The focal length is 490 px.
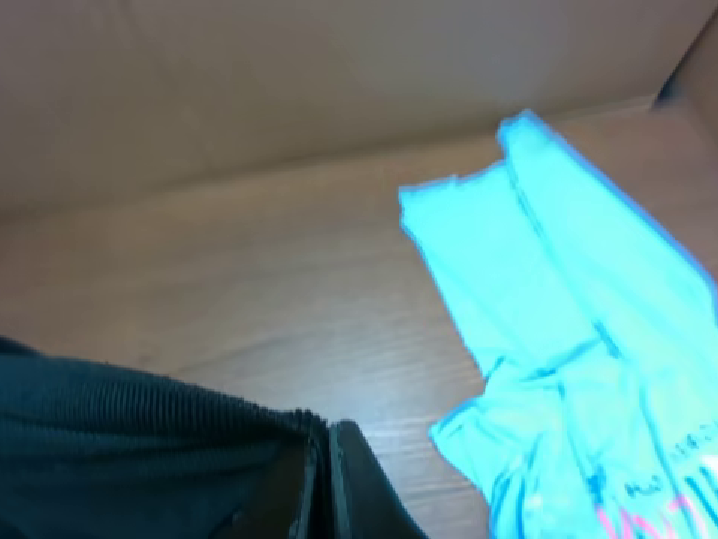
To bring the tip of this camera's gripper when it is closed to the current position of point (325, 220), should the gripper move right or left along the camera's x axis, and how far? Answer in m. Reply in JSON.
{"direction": "left", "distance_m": 0.039}

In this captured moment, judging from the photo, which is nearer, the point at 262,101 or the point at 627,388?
the point at 627,388

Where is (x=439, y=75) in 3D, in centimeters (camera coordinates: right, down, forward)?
(10.0, -24.4, 61.7)

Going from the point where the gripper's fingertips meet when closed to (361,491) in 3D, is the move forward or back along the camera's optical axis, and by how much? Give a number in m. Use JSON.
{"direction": "back", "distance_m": 0.030}

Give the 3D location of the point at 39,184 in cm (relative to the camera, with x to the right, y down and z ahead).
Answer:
(-44.0, -11.7, 63.3)

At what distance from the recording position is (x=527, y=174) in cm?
66.4

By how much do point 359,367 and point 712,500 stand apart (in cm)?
35.8

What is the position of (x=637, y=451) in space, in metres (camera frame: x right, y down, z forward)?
(0.277, 0.181, 0.501)

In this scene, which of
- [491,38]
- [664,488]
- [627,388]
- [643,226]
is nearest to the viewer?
[664,488]

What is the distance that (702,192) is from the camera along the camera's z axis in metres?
0.649

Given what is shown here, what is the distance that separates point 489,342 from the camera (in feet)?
1.866

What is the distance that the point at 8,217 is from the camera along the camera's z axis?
68.3 cm

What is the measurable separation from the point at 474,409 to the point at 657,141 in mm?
461

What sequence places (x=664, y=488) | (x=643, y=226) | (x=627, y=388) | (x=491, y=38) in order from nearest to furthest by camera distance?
(x=664, y=488), (x=627, y=388), (x=491, y=38), (x=643, y=226)

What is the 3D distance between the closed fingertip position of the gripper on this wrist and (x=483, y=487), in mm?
465

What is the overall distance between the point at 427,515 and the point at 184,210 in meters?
0.498

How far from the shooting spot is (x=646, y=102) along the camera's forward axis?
72.3 cm

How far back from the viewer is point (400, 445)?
0.525 m

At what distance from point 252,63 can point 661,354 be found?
1.813ft

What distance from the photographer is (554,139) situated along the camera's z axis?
0.693 m

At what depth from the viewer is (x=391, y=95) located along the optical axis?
2.063ft

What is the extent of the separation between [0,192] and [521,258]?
27.53 inches

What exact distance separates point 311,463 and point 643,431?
0.544 meters

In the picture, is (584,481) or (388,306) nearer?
(584,481)

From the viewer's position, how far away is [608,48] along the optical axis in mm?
633

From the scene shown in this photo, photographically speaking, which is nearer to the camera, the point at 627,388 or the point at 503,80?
the point at 627,388

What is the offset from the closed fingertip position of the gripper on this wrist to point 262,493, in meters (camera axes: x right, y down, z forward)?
(-0.006, -0.005, -0.031)
